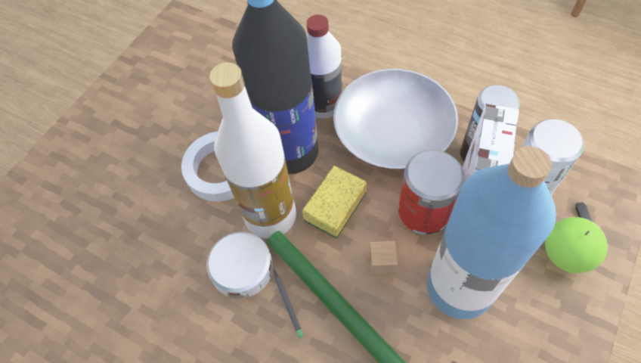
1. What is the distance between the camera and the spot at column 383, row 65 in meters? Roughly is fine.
1.74
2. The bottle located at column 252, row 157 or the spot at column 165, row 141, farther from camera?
spot at column 165, row 141
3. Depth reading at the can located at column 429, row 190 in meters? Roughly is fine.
0.62
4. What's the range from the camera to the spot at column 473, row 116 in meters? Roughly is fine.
0.69
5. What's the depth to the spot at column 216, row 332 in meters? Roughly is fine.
0.66
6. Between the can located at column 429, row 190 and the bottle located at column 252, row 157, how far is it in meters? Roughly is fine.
0.22
